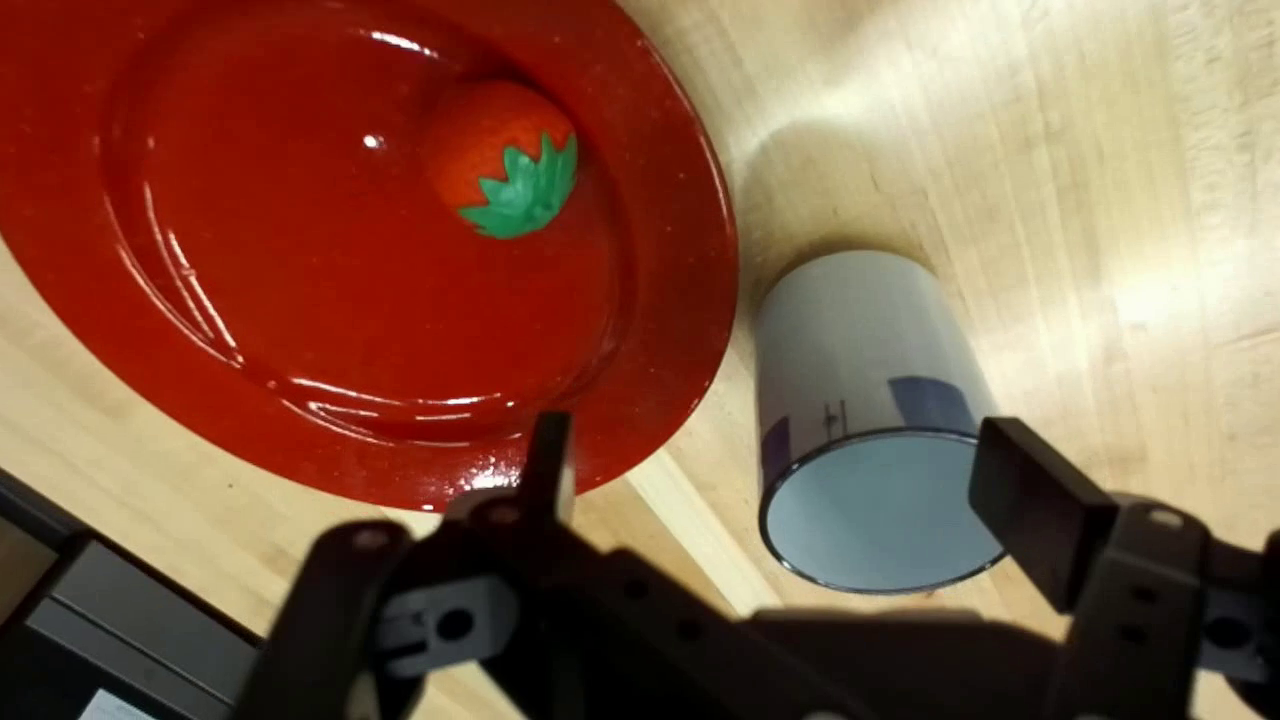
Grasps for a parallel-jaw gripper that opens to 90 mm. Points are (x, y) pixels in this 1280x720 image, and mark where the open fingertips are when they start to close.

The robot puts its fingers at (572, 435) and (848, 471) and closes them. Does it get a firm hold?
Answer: No

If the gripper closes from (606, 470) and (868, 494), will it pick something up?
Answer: No

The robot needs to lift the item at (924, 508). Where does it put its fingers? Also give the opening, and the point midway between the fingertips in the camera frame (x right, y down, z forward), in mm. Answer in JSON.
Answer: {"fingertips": [[720, 469], [986, 425]], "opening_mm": 78, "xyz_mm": [61, 26, 218]}

